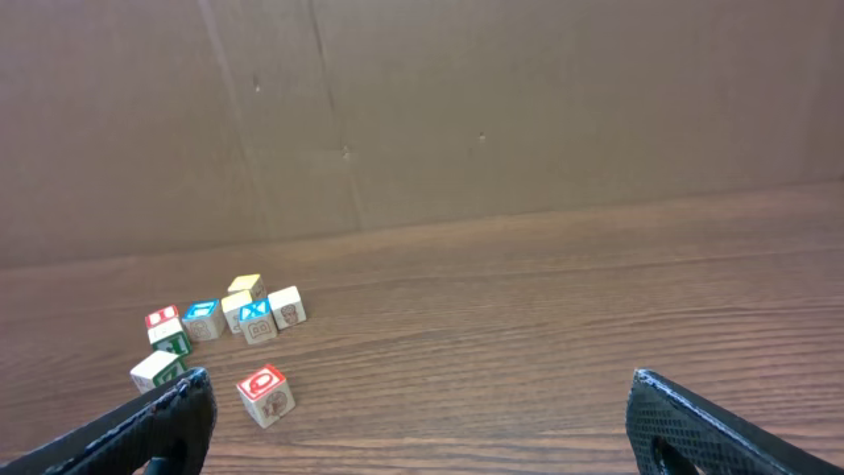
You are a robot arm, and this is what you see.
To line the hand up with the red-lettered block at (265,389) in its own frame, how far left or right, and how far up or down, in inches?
Shift 4.7 in to the left and 6.9 in down.
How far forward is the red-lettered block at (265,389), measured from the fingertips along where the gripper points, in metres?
Roughly 0.179 m ahead of the tips.
